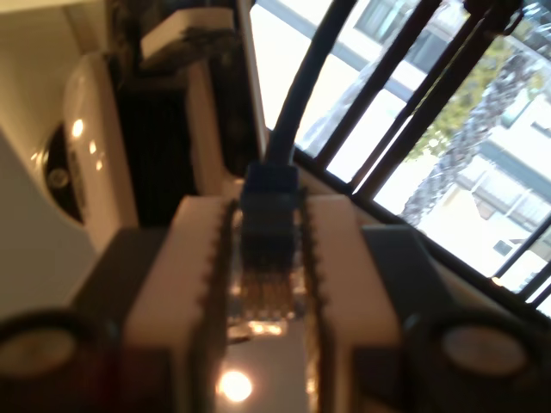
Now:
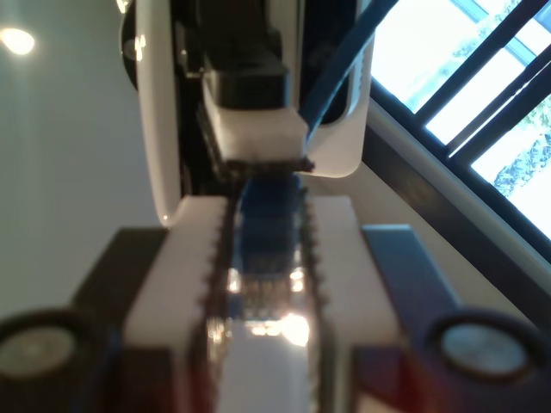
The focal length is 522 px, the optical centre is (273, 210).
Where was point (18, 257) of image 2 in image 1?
out of view
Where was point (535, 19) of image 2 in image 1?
[405, 60]
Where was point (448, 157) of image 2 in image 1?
[352, 193]
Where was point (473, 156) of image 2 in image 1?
[374, 190]
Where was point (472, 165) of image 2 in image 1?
[374, 199]
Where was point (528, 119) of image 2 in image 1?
[417, 150]
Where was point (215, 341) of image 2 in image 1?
moved
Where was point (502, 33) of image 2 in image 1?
[378, 76]
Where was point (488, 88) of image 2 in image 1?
[376, 126]
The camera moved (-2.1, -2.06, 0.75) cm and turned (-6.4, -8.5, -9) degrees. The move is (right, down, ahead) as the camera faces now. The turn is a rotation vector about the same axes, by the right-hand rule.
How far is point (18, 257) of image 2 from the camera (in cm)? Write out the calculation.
In image 1: out of view, so can't triangulate
Depth by eye: about 190.3 cm
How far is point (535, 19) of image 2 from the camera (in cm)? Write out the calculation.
In image 1: (405, 60)
Lens distortion: small
With the camera's turn undone = (405, 60) rotated by (6.4, 8.5, 9) degrees = (527, 16)
Parallax in x = 527 - 535 = -8 px, too small to triangulate
Depth by eye: about 239.1 cm
